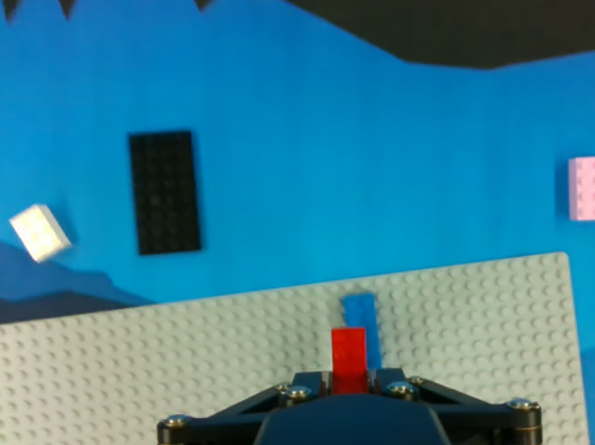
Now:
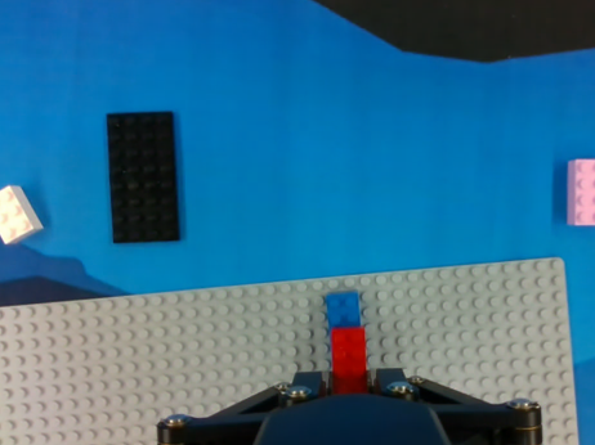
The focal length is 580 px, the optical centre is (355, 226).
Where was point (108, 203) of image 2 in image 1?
[132, 218]
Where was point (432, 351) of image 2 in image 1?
[444, 346]
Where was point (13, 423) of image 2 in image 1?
[51, 431]
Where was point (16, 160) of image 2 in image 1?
[41, 180]
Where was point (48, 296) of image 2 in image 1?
[76, 308]
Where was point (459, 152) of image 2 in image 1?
[463, 155]
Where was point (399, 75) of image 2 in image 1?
[404, 84]
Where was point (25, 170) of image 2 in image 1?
[50, 190]
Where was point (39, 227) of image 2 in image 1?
[67, 243]
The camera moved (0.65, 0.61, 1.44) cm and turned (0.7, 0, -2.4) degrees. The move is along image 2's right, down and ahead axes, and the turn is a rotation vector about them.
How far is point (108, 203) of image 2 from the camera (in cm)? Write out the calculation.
Same point in image 1: (132, 218)
Lens distortion: small
Corrected for the turn = (132, 218) rotated by (-0.7, 0, 2.4) degrees = (132, 216)
Shift in x = 132 − 108 = 24 px
Pixels from centre = 132 − 355 = -223 px
Depth = (focal length × move right − pixels from centre × move ahead) / shift = (580 × 0.65 − (-223) × 1.44) / 24 = (377 − (-321.12)) / 24 = 698.12 / 24 = 29.1 cm
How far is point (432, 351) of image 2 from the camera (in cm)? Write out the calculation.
Same point in image 1: (444, 346)
Lens distortion: small
Corrected for the turn = (444, 346) rotated by (-0.7, 0, 2.4) degrees = (439, 357)
Shift in x = 439 − 432 = 7 px, too small to triangulate
Depth by eye ≈ 29.2 cm
